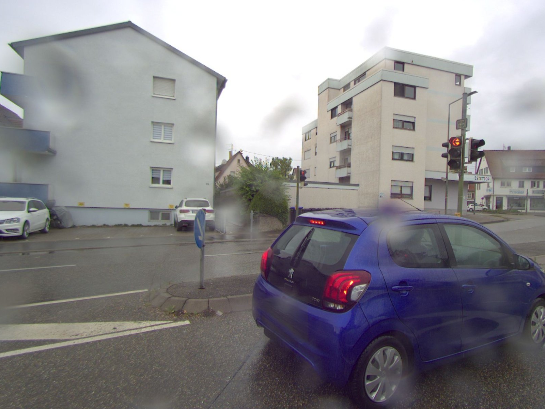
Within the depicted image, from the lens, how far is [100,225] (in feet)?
63.7

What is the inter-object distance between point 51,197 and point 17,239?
319 inches

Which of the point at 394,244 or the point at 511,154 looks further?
the point at 511,154

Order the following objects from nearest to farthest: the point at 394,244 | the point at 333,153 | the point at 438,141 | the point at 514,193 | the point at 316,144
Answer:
the point at 394,244 → the point at 438,141 → the point at 333,153 → the point at 316,144 → the point at 514,193

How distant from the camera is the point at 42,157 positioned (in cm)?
1886

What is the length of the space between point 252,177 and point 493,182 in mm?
66777

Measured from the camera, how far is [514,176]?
6576cm

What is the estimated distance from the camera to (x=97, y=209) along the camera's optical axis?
19752 millimetres

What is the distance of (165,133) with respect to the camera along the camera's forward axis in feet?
68.8

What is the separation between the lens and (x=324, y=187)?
20762mm

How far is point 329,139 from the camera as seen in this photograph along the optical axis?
39.0 metres

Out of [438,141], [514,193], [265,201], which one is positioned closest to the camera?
[265,201]

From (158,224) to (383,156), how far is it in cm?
1987

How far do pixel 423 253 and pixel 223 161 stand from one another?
70.1 meters

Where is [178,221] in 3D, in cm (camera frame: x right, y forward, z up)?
(-451, 1637, -77)

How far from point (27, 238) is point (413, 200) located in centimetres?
2852

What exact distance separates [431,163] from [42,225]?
1272 inches

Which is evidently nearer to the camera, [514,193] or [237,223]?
[237,223]

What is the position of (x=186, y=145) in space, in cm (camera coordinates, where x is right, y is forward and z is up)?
(-531, 2106, 352)

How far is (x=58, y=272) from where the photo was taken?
18952mm

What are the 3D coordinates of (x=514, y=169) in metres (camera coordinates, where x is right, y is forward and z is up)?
(49.38, 66.34, 6.86)

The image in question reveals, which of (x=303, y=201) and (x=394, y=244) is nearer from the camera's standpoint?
(x=394, y=244)

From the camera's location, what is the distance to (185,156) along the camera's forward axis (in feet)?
69.1
